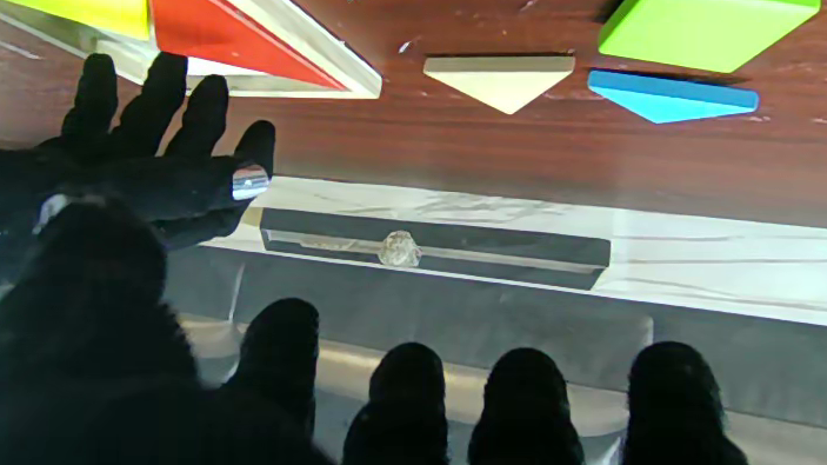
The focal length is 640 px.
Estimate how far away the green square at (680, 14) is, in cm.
19.2
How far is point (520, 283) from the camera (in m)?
0.61
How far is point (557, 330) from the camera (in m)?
0.59
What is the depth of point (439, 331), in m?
0.63
